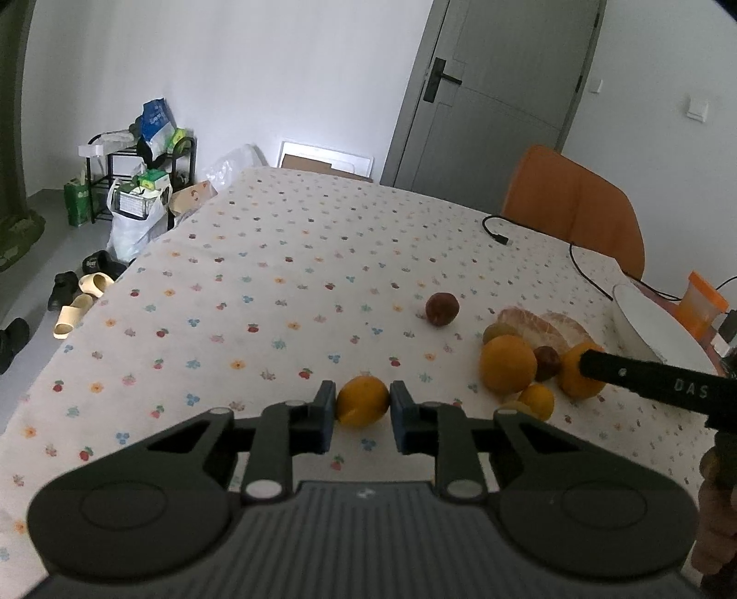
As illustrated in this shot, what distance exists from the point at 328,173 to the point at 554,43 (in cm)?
135.4

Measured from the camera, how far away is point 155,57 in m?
1.116

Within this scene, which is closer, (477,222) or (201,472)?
(201,472)

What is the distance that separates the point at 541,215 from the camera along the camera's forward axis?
0.665m

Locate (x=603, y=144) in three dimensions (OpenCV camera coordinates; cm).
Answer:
(105.4, -73.6, 113.9)

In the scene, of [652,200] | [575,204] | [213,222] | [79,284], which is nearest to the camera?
[213,222]

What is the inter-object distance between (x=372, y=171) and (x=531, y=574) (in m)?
1.695

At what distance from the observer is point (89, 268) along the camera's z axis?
44.28 inches

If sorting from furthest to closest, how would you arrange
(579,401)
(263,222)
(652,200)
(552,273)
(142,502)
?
(652,200) → (552,273) → (263,222) → (579,401) → (142,502)

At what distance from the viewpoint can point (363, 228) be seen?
0.347 meters

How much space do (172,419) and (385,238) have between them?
0.860 ft

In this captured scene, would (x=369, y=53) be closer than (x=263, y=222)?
No

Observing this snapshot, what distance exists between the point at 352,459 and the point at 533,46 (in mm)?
1852

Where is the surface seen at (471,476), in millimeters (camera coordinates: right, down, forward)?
(22, 35, 64)

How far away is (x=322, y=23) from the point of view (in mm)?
1131

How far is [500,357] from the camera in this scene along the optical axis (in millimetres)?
191

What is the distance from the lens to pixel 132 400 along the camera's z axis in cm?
13.3

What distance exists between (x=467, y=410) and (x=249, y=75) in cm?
168.2

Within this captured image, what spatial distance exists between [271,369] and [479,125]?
5.388 ft

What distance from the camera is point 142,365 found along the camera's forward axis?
151 millimetres

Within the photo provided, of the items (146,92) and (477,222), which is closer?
(477,222)

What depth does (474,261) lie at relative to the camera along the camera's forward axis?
0.349 meters

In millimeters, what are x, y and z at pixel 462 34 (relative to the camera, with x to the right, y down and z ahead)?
(429, -1249, 1148)
